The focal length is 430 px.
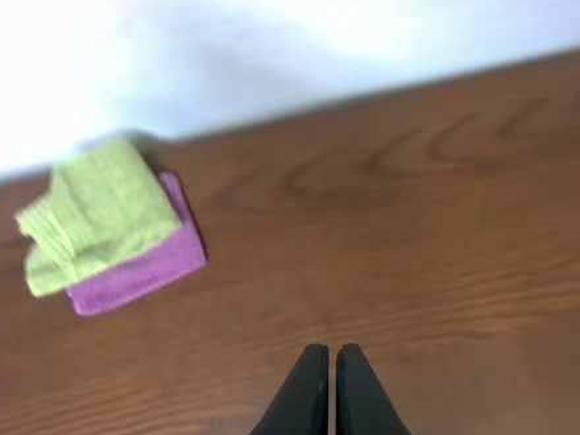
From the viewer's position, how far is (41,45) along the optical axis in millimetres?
473

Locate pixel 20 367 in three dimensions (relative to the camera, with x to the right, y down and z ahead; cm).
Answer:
(-29.9, 16.7, 50.6)

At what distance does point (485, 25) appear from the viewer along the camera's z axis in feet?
1.866

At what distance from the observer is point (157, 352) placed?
50.0 cm

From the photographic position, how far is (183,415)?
473mm

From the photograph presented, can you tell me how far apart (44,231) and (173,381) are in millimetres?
220

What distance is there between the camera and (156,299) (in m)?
0.522

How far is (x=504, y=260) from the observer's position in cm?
50.7

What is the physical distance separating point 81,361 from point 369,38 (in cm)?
52.2

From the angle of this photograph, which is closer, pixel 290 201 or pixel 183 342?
pixel 183 342

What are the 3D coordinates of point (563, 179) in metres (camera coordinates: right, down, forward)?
(0.367, -0.050, 0.540)

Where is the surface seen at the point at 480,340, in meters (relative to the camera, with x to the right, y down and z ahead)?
(0.220, 0.142, 0.476)

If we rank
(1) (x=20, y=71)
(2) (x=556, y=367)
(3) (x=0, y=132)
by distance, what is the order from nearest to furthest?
(2) (x=556, y=367) → (1) (x=20, y=71) → (3) (x=0, y=132)

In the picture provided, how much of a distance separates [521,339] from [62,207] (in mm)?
545

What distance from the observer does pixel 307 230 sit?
0.540 meters

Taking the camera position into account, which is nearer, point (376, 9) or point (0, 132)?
point (376, 9)

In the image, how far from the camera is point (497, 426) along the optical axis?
0.442 meters

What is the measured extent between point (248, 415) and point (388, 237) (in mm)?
259

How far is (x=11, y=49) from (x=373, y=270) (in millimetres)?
461

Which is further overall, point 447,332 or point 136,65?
point 136,65

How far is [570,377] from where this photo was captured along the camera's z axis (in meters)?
0.453

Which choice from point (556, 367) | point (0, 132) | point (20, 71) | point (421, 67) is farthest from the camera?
point (421, 67)

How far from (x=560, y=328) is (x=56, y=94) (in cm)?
65.7
